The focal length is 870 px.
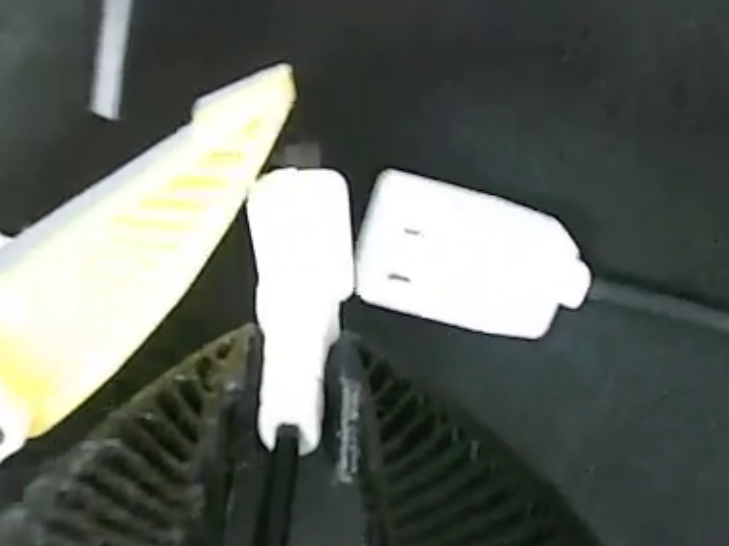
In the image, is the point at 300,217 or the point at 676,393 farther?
the point at 676,393

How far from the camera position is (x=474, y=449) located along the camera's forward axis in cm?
10.6

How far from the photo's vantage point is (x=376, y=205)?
8.15 inches

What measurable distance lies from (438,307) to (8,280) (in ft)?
0.325

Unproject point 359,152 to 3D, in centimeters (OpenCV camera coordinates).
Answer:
(-0.1, -3.0, 21.4)

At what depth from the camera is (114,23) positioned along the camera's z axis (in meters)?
0.206

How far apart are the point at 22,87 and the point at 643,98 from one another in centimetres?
15.0

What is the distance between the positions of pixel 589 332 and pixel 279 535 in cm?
13.2

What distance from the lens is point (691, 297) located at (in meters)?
0.224

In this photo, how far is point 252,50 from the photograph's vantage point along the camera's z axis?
0.206m

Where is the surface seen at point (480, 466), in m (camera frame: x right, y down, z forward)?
(0.013, 0.022, 0.102)

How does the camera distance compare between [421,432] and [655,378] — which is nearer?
[421,432]

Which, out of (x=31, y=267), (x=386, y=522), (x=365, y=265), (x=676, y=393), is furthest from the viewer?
(x=676, y=393)

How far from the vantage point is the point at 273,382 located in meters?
0.131

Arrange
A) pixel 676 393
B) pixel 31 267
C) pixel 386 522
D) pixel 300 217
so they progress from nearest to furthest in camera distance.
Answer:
pixel 386 522 < pixel 300 217 < pixel 31 267 < pixel 676 393

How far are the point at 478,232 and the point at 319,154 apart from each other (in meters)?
0.044

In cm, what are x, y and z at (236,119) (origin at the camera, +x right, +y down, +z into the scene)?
(-2.3, -2.8, 15.5)

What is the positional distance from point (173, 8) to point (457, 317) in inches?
3.93

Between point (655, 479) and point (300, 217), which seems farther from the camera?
point (655, 479)

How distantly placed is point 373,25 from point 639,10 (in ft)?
0.200

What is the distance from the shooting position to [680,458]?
0.241 metres

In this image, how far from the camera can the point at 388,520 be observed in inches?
3.74

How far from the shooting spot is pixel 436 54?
0.205 m
